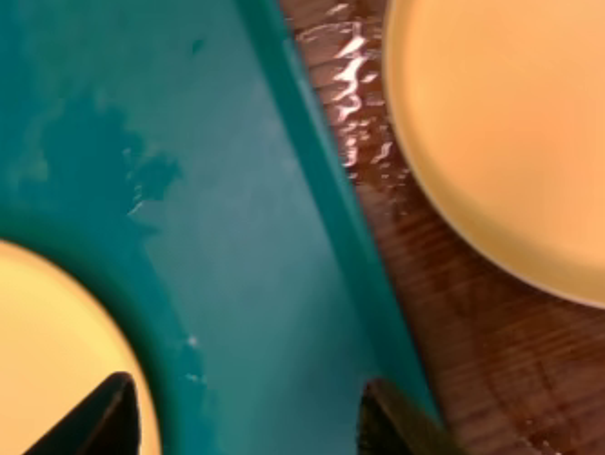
Camera-to-point at (215,304) range? A rough figure will do.
=> 25 cm
How far into the scene is the point at (228,437), counting from the camera? A rough figure will do.
=> 25 cm
So how far away from us is the point at (569,355) in this picture? A rough figure will do.
=> 25 cm
Would the point at (500,197) be more than 10 cm from the camera in this shot? (yes/no)
=> Yes
I want to know how far the point at (589,28) is from the camera. A rough figure will do.
=> 24 cm
